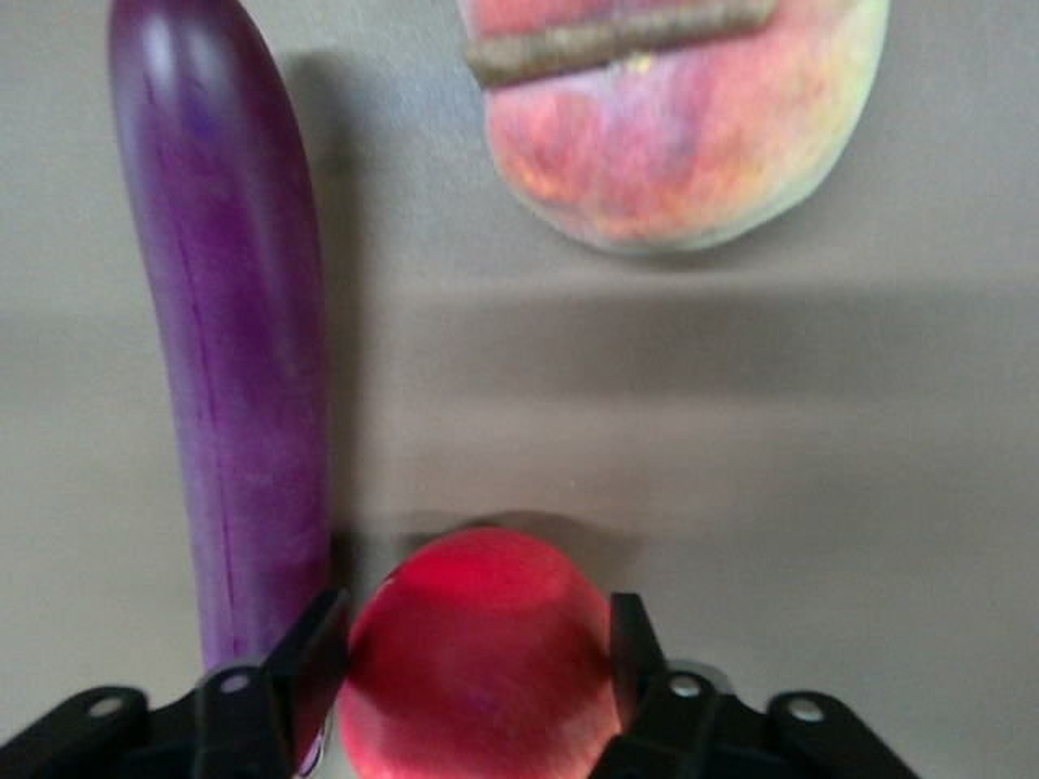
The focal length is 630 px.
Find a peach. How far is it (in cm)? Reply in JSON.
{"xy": [658, 150], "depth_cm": 10.3}
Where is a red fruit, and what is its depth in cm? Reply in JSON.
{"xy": [478, 677], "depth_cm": 13.8}
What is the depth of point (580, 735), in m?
0.14
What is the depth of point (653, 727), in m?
0.10
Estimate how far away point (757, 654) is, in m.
0.20
